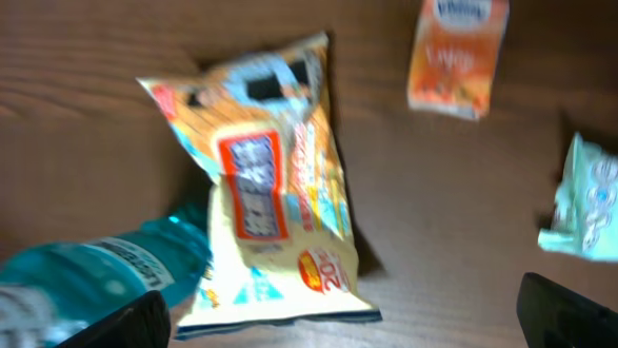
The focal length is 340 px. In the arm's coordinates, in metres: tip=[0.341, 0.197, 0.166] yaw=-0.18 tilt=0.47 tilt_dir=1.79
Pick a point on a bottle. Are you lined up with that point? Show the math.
Bottle: at (68, 281)
Spot straight below the gripper: (377, 234)
Error right in the picture: about -0.139 m
Error up in the picture: about -0.010 m
Picture right, in the arm's axes = (cos(yaw), sin(yaw)) = (cos(-0.18), sin(-0.18)) = (0.984, -0.179)
Picture up, in the arm's axes = (-sin(yaw), cos(yaw)) = (0.179, 0.984)
Move = error right * picture right + error up * picture up = -0.139 * (0.984, -0.179) + (-0.010) * (0.179, 0.984) = (-0.139, 0.015) m
Goal = tip + move = (0.341, 0.197) + (-0.139, 0.015) = (0.202, 0.212) m
Distance to move = sqrt((-0.139)^2 + 0.015^2) = 0.140 m
Lined up (within 0.02 m)? 0.140 >= 0.02, so no
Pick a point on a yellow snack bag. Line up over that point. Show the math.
Yellow snack bag: at (246, 112)
Spot straight below the gripper: (377, 234)
Error right in the picture: about -0.077 m
Error up in the picture: about 0.083 m
Picture right, in the arm's axes = (cos(yaw), sin(yaw)) = (cos(-0.18), sin(-0.18)) = (0.984, -0.179)
Picture up, in the arm's axes = (-sin(yaw), cos(yaw)) = (0.179, 0.984)
Move = error right * picture right + error up * picture up = -0.077 * (0.984, -0.179) + 0.083 * (0.179, 0.984) = (-0.061, 0.095) m
Goal = tip + move = (0.341, 0.197) + (-0.061, 0.095) = (0.280, 0.292) m
Distance to move = sqrt((-0.061)^2 + 0.095^2) = 0.113 m
Already lined up (within 0.02 m)? 0.113 >= 0.02, so no
